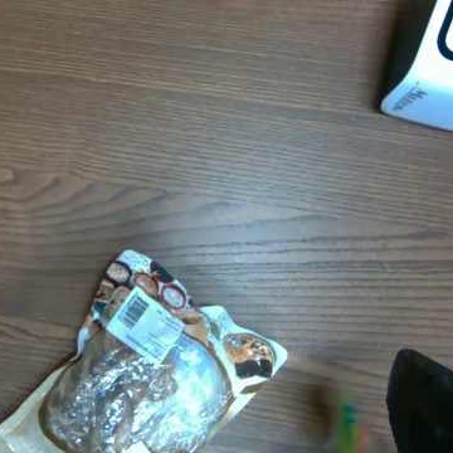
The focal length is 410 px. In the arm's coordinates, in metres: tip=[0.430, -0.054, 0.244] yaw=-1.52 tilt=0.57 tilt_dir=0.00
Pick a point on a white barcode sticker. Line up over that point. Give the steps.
White barcode sticker: pixel (142, 325)
Spot straight below the gripper: (158, 303)
Offset right in the picture: about -0.012 m
Offset up in the picture: about -0.016 m
Picture right, in the arm's axes = (cos(yaw), sin(yaw)) = (cos(-1.52), sin(-1.52)) = (0.051, -0.999)
Picture up, in the arm's axes = (-sin(yaw), cos(yaw)) = (0.999, 0.051)
Move = offset right * picture right + offset up * picture up = -0.012 * (0.051, -0.999) + (-0.016) * (0.999, 0.051) = (-0.017, 0.011) m
Target = tip + move = (0.430, -0.054) + (-0.017, 0.011) = (0.413, -0.043) m
Length of the move = sqrt((-0.017)^2 + 0.011^2) = 0.02025 m
Lined up to begin with (within 0.02 m)? 0.02025 >= 0.02, so no
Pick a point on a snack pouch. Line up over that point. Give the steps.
Snack pouch: pixel (167, 370)
Spot straight below the gripper: (158, 303)
Offset right in the picture: about 0.007 m
Offset up in the picture: about -0.049 m
Picture right, in the arm's axes = (cos(yaw), sin(yaw)) = (cos(-1.52), sin(-1.52)) = (0.051, -0.999)
Picture up, in the arm's axes = (-sin(yaw), cos(yaw)) = (0.999, 0.051)
Move = offset right * picture right + offset up * picture up = 0.007 * (0.051, -0.999) + (-0.049) * (0.999, 0.051) = (-0.049, -0.009) m
Target = tip + move = (0.430, -0.054) + (-0.049, -0.009) = (0.381, -0.063) m
Length of the move = sqrt((-0.049)^2 + (-0.009)^2) = 0.050 m
Lined up to begin with (within 0.02 m)? 0.050 >= 0.02, so no
